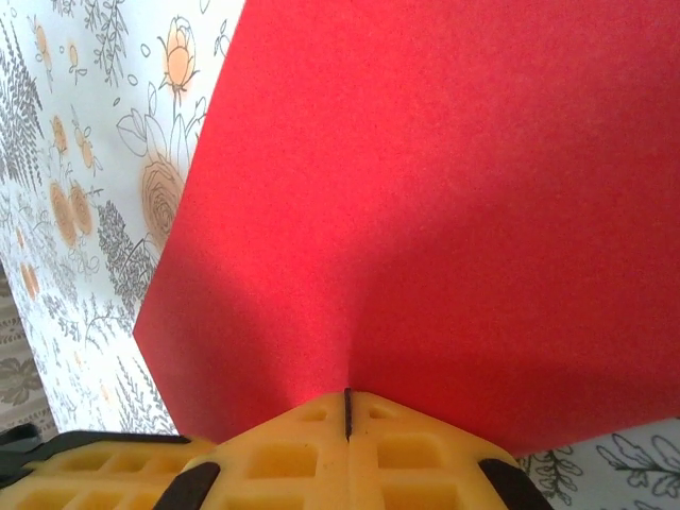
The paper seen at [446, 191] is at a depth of 71 mm.
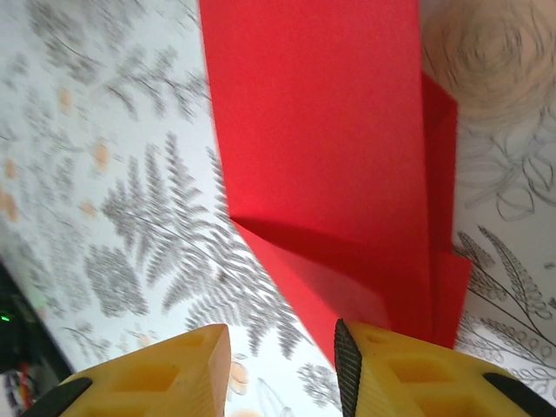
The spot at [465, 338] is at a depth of 104 mm.
